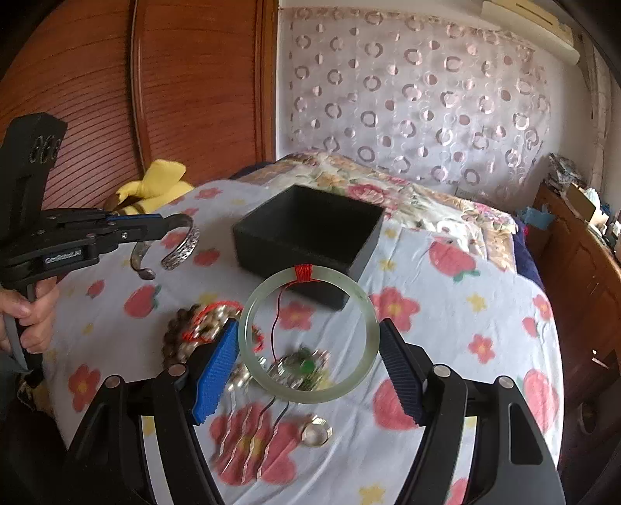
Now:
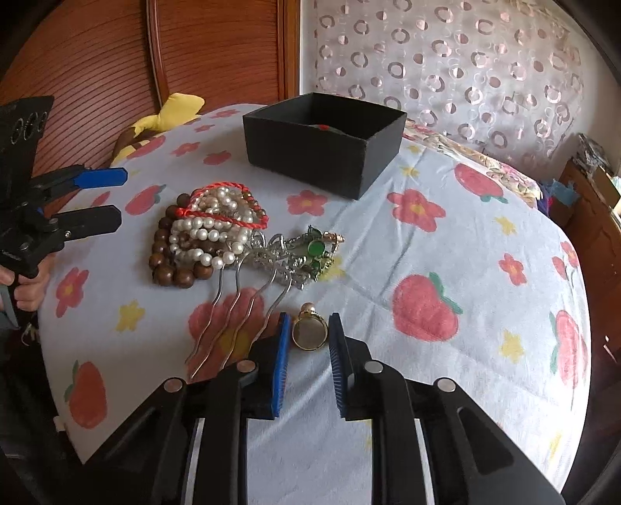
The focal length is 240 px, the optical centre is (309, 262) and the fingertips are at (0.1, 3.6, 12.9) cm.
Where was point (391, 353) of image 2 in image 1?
[372, 445]
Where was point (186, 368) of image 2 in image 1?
[215, 466]
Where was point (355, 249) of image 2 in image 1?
[340, 361]
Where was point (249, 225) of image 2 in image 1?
[249, 349]
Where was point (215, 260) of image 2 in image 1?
[226, 385]
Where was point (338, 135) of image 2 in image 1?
[322, 261]
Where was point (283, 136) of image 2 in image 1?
[270, 253]
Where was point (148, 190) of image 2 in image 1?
[144, 290]
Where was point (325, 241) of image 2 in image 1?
[314, 360]
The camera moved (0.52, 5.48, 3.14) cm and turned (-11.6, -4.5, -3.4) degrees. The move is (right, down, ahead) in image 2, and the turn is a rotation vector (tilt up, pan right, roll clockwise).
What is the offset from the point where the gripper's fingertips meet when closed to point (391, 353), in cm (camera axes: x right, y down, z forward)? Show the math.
Same point in image 1: (372, 445)
Lens distortion: too large to triangulate
Depth by eye ~ 12.1 cm
Right of the camera ~ 4.5 cm
Down from the camera ~ 5.1 cm
From the fingertips = (right, down, depth) - fingertips = (4.5, 5.1, 12.1) - (0.1, 3.6, 12.9) = (4.4, 1.5, -0.8) cm
Between the fingers? maybe
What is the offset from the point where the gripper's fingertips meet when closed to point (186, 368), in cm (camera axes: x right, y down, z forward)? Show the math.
Same point in image 1: (215, 466)
Lens distortion: too large to triangulate
Depth by eye ~ 11.3 cm
Right of the camera ~ -7.0 cm
Down from the camera ~ 6.0 cm
From the fingertips = (right, down, depth) - fingertips = (-7.0, 6.0, 11.3) - (0.1, 3.6, 12.9) = (-7.1, 2.4, -1.6) cm
Between the fingers? no
